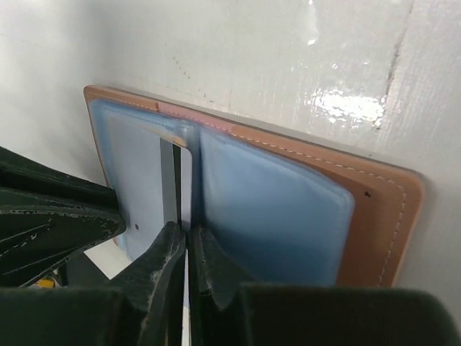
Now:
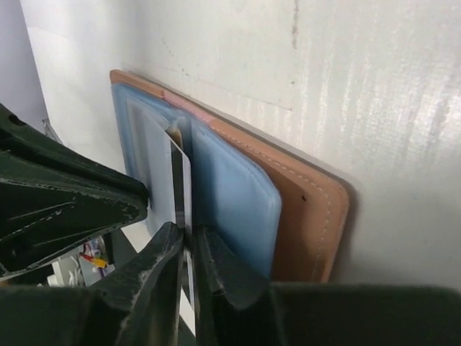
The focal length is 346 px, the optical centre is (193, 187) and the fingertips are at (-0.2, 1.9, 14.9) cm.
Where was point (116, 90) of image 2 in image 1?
[94, 106]
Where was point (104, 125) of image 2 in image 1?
[51, 136]
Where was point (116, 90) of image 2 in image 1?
[94, 107]
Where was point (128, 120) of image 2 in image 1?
[109, 135]
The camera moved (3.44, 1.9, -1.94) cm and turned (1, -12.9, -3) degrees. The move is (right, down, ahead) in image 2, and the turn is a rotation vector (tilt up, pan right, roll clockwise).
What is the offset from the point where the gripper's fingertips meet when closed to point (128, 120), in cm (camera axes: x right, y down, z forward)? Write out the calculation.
Match in image 1: (109, 135)
Lens distortion: small
Without the rotation = (109, 135) rotated by (-1, 12.9, 3) degrees = (191, 140)
Parallax in x = 191 - 128 = 63 px
Pixels from centre = 191 - 193 = -2 px
Depth = (focal length * move right - pixels from centre * move ahead) / parallax = (346 * 3.44 - (-2) * (-1.94)) / 63 = (1190.24 - 3.88) / 63 = 1186.36 / 63 = 18.8 cm
Right of the camera = (x - centre x) * depth / focal length = (128 - 193) * 18.8 / 346 = -3.5 cm
Down from the camera = (y - centre y) * depth / focal length = (120 - 187) * 18.8 / 346 = -3.6 cm
From the fingertips = (right, down, depth) - fingertips = (-3.5, -3.6, 18.8) - (-0.2, 1.9, 14.9) = (-3.3, -5.5, 3.9) cm
If I closed now, would that point be between the fingertips? no
